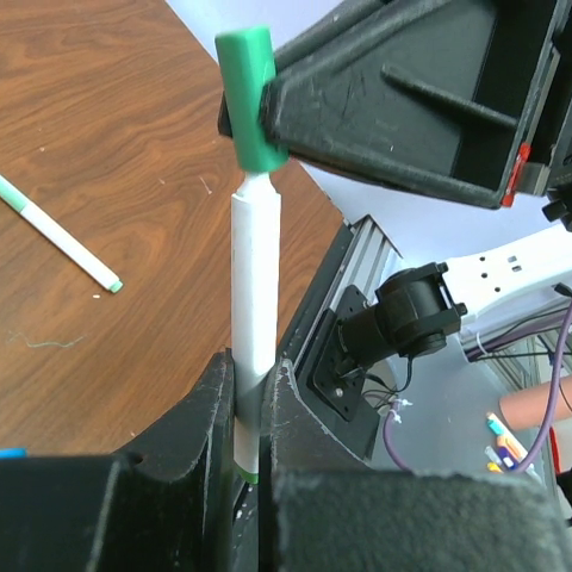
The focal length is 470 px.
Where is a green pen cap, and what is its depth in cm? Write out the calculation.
Pixel: (250, 97)
Endpoints: (241, 30), (263, 171)
Span in the image = √((263 − 241)² + (171 − 30)²) = 143 px
Actual span ≈ 3.0 cm
Depth = focal length × actual span ÷ span in the image = 470 × 3.0 ÷ 143 = 9.9 cm
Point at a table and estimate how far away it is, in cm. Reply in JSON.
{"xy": [32, 316], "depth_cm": 32.5}
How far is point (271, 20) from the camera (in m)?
0.680
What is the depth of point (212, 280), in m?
0.469
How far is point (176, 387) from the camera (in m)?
0.383
